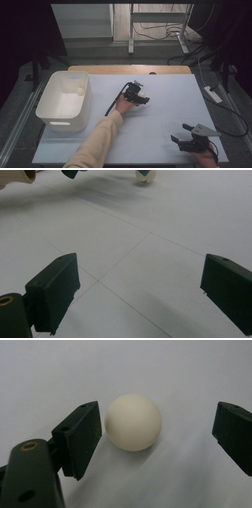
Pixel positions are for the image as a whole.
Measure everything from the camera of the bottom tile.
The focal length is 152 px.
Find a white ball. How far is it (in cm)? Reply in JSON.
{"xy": [133, 422], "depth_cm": 9.1}
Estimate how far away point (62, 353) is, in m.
0.15
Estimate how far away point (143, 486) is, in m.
0.11
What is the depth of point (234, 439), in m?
0.09
